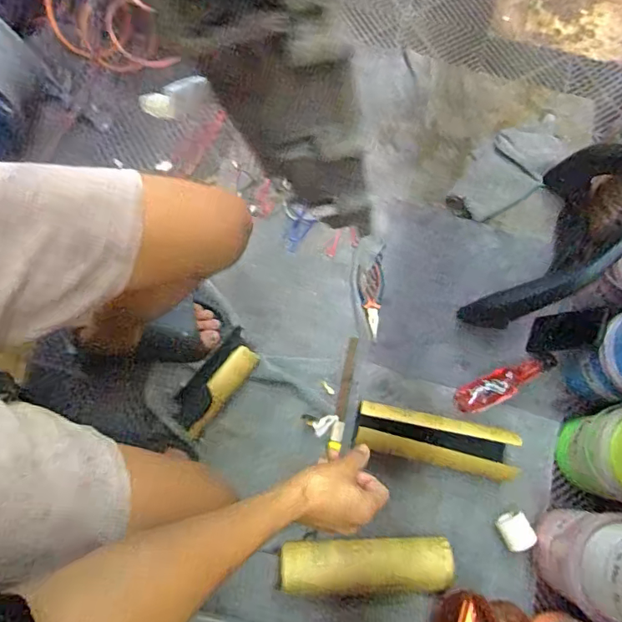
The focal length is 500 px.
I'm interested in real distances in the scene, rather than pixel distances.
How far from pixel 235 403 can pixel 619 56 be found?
3.849ft

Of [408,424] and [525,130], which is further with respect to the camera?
[525,130]

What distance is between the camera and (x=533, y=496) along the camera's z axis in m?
0.876

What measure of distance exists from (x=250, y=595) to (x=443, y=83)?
3.602ft

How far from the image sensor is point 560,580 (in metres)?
0.809

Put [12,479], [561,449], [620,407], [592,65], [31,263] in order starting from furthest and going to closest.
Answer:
[592,65] → [561,449] → [620,407] → [31,263] → [12,479]

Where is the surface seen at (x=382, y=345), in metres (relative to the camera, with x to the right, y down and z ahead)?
(0.143, 0.068, 0.988)

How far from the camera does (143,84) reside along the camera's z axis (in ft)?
3.535

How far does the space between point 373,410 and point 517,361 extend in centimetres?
30.3

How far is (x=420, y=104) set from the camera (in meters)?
1.082

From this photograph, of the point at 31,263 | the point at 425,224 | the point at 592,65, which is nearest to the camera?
the point at 31,263

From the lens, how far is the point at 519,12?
3.973 feet

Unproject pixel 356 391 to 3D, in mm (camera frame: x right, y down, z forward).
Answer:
(89, 157, 962)

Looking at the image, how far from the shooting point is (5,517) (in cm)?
39.9

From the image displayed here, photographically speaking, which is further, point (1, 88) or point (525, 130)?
point (525, 130)

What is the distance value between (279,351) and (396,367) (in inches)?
9.07

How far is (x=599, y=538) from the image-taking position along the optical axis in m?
0.755

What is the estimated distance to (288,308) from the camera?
3.196 feet

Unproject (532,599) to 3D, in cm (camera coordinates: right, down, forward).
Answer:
(37.2, 48.6, 83.7)

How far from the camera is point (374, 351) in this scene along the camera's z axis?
98.4cm

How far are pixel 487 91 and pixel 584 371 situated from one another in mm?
631

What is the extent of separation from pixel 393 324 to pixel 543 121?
558mm

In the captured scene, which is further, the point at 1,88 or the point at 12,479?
the point at 1,88
